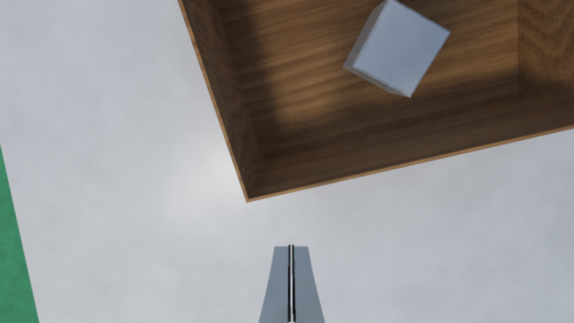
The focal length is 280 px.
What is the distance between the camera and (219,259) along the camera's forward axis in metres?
0.290

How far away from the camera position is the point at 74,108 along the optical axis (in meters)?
0.245

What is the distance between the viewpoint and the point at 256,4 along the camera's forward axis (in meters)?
0.212

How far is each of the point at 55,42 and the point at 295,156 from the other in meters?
0.219

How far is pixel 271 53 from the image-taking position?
0.729ft

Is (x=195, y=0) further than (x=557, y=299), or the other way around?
(x=557, y=299)

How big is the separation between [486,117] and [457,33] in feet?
0.227

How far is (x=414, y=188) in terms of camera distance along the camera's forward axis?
0.257 meters

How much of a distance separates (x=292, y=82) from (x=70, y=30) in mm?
185

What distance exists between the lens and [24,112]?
248 mm

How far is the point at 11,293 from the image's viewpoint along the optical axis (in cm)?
122.4

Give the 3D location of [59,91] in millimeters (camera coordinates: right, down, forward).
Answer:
(-198, -60, 241)

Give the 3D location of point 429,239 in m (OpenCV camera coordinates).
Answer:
(0.140, 0.076, 0.272)

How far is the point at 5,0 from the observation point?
0.220 m

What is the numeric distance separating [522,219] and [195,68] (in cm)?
32.8

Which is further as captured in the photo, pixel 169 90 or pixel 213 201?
pixel 213 201

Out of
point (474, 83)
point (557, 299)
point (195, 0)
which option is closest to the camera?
point (195, 0)

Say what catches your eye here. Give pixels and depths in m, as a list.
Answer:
- bin [357, 122]: 0.237 m
- block [395, 48]: 0.176 m
